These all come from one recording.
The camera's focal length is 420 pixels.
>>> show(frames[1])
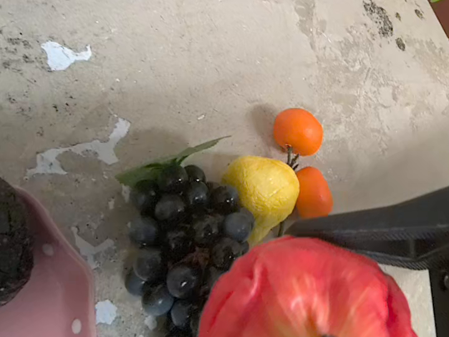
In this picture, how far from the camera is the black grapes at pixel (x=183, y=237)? 27.0 cm
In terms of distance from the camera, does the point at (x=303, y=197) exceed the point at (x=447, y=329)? Yes
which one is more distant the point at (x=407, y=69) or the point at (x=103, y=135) The point at (x=407, y=69)
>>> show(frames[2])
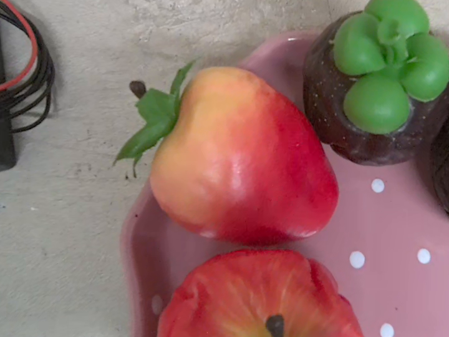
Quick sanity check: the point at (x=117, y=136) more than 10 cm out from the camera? Yes
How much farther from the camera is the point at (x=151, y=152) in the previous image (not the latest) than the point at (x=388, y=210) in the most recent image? 13.9 cm
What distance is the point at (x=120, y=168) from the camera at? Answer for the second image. 20.5 cm
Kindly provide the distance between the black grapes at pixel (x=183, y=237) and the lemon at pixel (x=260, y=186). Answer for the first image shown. 5.9 cm
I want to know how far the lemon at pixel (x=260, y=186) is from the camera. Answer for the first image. 29.1 cm
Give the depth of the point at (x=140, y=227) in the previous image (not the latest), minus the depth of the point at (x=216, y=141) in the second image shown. 12.9 cm
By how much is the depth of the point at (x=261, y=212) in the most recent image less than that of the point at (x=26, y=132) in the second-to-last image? 14.8 cm
